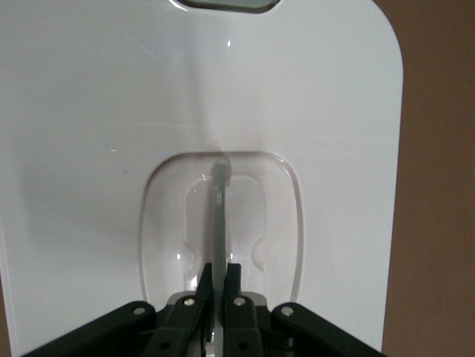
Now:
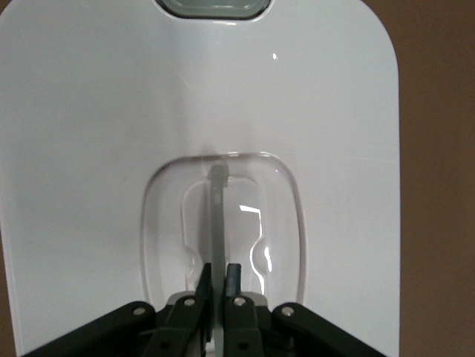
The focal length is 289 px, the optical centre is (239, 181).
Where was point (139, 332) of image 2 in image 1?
on the gripper
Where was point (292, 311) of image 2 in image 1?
on the gripper
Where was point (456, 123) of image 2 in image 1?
[423, 132]
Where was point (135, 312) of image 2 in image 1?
on the gripper
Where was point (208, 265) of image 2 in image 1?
on the gripper
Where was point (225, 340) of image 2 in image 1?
on the gripper
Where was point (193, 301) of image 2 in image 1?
on the gripper
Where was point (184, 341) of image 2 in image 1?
on the gripper
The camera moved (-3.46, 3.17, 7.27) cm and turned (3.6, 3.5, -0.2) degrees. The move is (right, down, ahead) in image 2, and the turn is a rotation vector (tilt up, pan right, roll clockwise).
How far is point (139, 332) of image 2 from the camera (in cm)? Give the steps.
Match in image 1: it moves with the camera, so can't triangulate
Depth by eye ≈ 10.6 cm
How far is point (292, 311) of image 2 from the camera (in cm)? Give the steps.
Match in image 1: it moves with the camera, so can't triangulate
Depth by eye ≈ 11.0 cm
